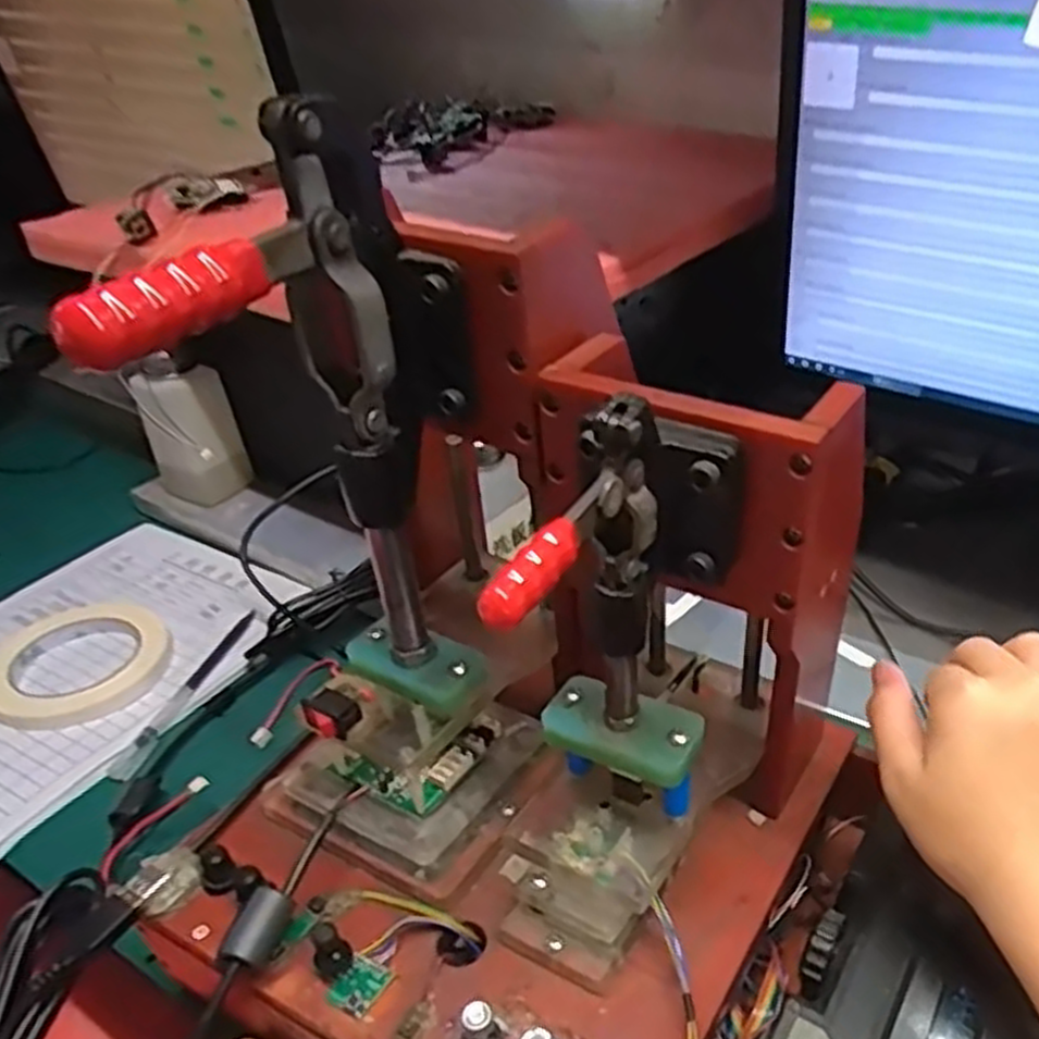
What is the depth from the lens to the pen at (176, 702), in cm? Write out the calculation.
Edge pixels: (249, 612), (114, 781)
Actual size parallel to the image plane: about 14.8 cm
Size in pixels = sqrt((249 - 114)^2 + (781 - 612)^2) = 216 px
Focal length: about 870 px
Depth = focal length * actual size / size in pixels = 870 * 14.8 / 216 = 59.6 cm
